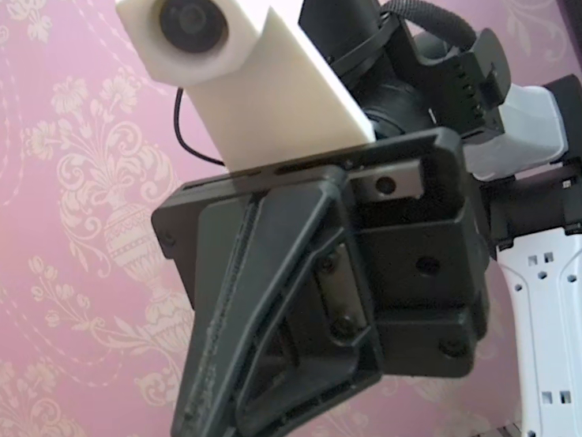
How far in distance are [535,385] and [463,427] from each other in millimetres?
320

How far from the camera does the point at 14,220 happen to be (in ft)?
2.162

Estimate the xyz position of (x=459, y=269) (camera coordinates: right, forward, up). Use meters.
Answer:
(0.046, 0.176, -0.015)

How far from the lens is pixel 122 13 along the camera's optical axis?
14.0cm

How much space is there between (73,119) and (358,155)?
557 mm

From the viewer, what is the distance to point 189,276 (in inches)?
7.84

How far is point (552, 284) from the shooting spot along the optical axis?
46.2 cm

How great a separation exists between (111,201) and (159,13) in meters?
0.560

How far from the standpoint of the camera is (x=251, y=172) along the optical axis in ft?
0.641

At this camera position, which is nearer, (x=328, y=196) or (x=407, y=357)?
(x=328, y=196)

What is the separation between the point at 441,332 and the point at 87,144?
1.884ft

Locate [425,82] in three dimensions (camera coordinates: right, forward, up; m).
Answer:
(0.059, 0.288, 0.060)

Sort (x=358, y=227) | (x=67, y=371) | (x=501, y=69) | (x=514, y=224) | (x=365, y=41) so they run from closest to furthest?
(x=358, y=227) → (x=365, y=41) → (x=501, y=69) → (x=514, y=224) → (x=67, y=371)

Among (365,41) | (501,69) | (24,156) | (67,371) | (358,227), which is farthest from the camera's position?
(67,371)

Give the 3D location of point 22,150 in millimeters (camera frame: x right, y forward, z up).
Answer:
(-351, 645, 87)

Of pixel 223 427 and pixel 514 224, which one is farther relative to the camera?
pixel 514 224

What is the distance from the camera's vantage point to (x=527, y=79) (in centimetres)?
67.0

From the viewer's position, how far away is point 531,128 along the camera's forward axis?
434mm

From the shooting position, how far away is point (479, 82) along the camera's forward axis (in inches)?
11.43

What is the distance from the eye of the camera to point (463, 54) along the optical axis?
0.284 meters

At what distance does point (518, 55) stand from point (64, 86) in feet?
1.676

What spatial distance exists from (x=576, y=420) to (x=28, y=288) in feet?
1.983

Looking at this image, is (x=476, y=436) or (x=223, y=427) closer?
(x=223, y=427)
